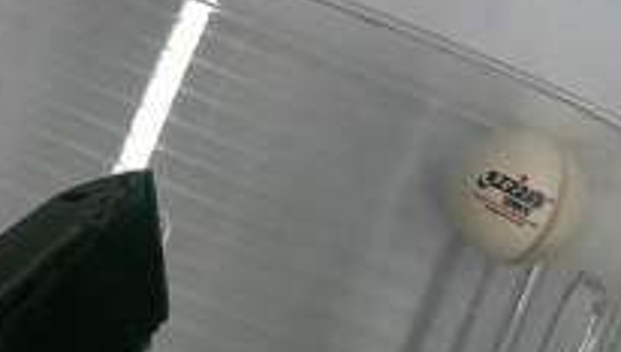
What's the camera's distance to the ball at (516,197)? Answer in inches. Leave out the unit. 6.8
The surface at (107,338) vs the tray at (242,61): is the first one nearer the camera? Yes.
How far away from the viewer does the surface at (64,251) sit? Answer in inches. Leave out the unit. 2.9
